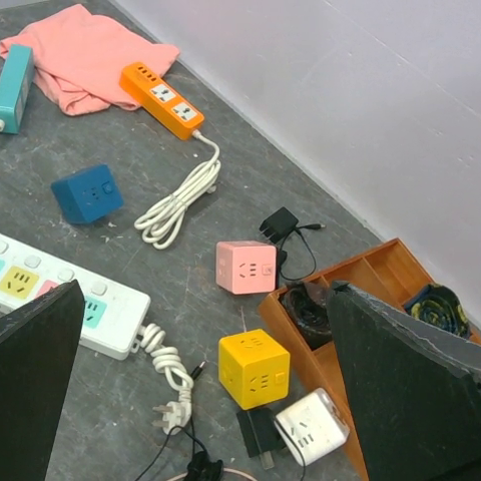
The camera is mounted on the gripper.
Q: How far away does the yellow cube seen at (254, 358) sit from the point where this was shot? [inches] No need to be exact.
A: Depth: 18 in.
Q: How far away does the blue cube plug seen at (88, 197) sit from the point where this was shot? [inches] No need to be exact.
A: Depth: 21 in.
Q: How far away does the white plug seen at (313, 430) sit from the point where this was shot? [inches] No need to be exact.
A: Depth: 18 in.
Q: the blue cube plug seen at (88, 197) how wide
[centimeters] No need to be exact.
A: I'd estimate 8 cm.
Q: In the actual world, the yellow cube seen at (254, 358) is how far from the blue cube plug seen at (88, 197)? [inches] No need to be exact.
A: That's roughly 11 in.
